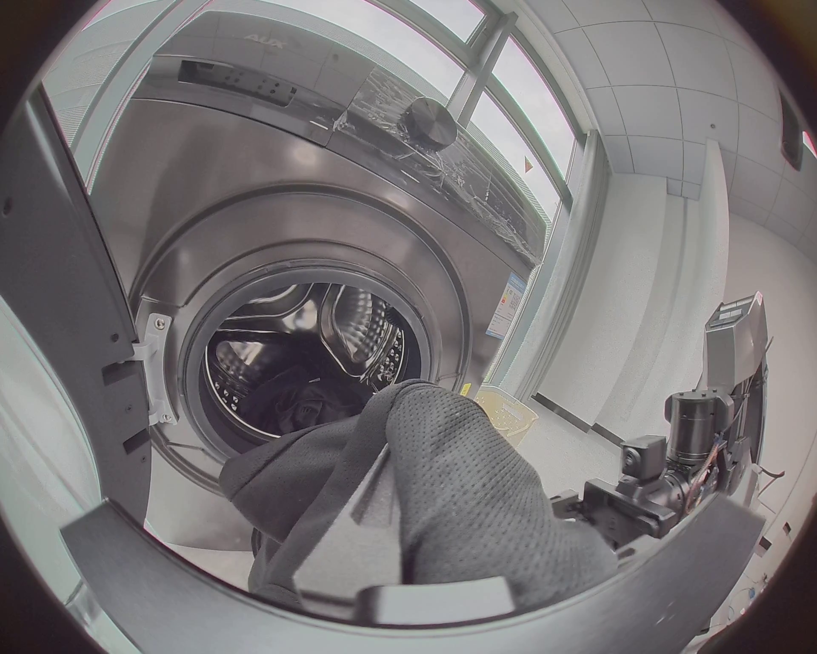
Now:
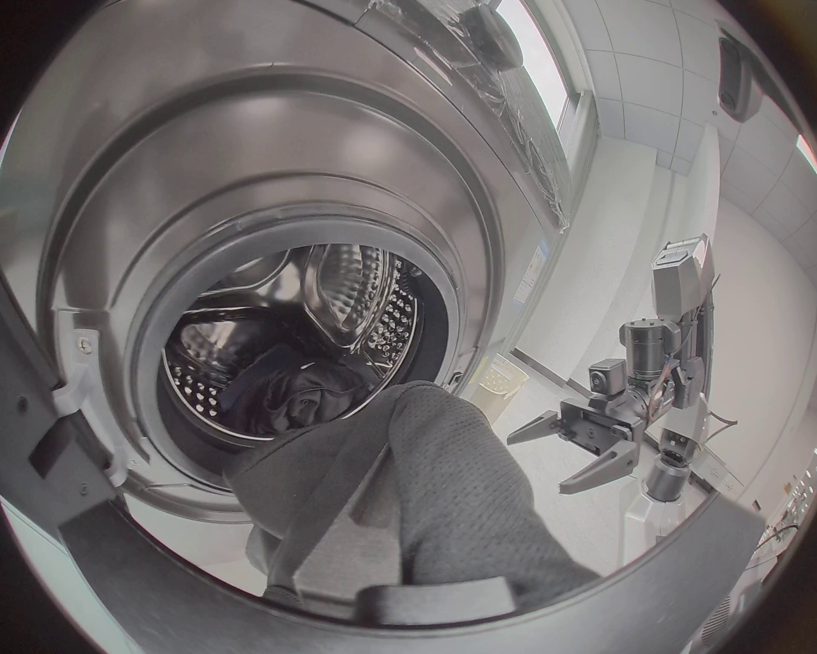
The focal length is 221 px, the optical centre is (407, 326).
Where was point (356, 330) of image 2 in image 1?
[366, 362]
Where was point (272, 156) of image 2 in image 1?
[287, 232]
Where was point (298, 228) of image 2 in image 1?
[301, 273]
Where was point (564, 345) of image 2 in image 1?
[587, 388]
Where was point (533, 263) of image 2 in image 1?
[506, 299]
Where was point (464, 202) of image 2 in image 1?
[419, 253]
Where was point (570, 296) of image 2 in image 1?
[591, 338]
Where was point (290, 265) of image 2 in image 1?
[310, 301]
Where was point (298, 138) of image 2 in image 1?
[301, 222]
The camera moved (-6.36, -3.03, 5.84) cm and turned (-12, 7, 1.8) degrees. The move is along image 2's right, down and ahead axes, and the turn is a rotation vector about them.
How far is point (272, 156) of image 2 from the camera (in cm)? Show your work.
Same point in image 1: (287, 232)
Lens distortion: too large to triangulate
Depth by eye ≈ 7.8 cm
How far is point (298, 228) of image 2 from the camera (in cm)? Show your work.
Same point in image 1: (301, 273)
Lens distortion: too large to triangulate
Depth by eye ≈ 10.1 cm
